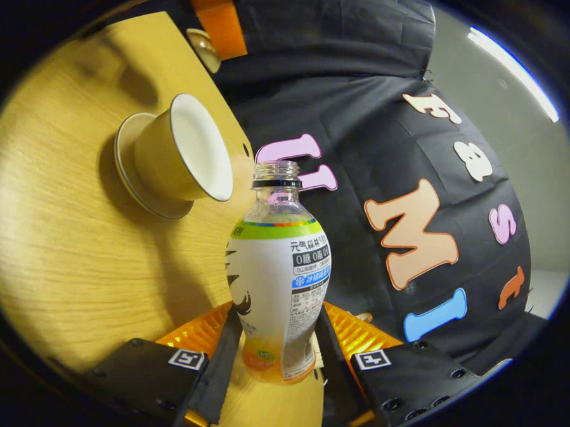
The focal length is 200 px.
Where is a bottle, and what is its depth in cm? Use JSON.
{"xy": [278, 248], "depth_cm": 8.7}
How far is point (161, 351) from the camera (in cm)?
5.6
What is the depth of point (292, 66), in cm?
71.6
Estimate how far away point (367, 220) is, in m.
0.645
